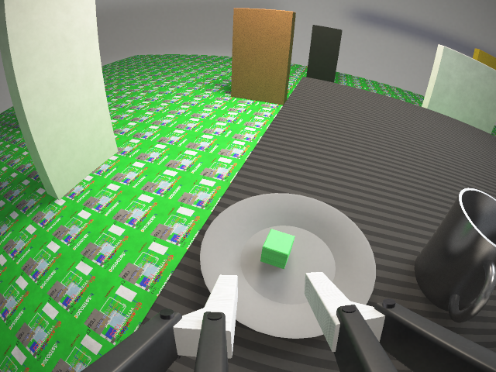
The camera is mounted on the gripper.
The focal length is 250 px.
Give me the in-plane correction for aiming the gripper at pixel [174, 295].
Left 7.1 cm, down 4.6 cm
distance left right from fingers to the mug @ [461, 257]?
Right 16.3 cm
Is the gripper's aim off the plate @ [311, 251] by no more than 2.5 cm? Yes or no?
No
How should I move — left/right, up/down — so the gripper aims at pixel [428, 276]?
Right 15.8 cm, down 4.1 cm
